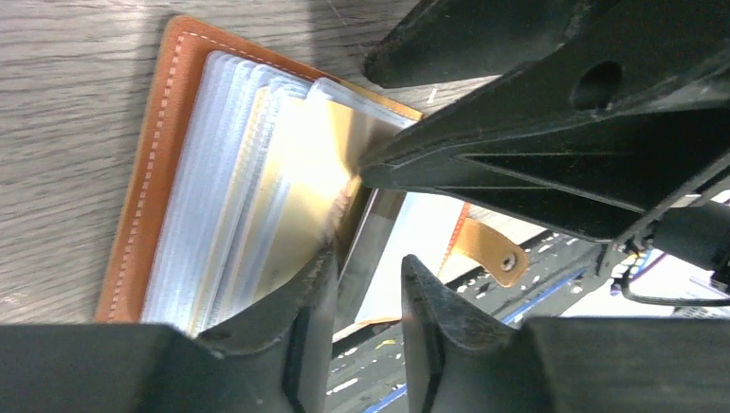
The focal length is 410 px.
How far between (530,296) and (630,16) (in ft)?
0.949

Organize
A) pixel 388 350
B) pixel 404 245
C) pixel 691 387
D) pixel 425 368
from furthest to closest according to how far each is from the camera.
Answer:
1. pixel 388 350
2. pixel 404 245
3. pixel 425 368
4. pixel 691 387

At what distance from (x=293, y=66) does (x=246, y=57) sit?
16 mm

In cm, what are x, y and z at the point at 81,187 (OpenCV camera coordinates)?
(-7.8, -0.5, 11.4)

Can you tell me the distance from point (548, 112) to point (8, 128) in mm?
123

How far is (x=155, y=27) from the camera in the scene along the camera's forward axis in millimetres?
109

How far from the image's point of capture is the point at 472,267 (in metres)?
0.253

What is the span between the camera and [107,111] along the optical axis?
11.0 centimetres

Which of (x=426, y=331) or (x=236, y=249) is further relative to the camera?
(x=236, y=249)

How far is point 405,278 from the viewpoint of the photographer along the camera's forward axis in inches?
4.53

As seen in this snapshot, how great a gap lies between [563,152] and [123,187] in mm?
122

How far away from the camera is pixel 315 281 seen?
109mm

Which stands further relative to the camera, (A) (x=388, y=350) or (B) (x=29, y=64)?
(A) (x=388, y=350)

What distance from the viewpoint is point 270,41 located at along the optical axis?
0.127m

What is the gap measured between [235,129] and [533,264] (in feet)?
0.847

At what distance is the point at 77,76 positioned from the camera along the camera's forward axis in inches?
4.07

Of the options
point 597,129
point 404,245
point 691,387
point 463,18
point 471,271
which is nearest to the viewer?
point 691,387

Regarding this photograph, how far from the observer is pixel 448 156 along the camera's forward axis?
109 millimetres

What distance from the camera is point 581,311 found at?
1.329 ft

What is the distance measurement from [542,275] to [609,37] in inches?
11.10

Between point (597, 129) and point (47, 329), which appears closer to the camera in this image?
point (47, 329)

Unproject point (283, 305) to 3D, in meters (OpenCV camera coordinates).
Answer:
(-0.018, 0.022, 0.092)

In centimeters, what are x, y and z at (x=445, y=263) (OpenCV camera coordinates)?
(4.5, 3.2, 22.9)
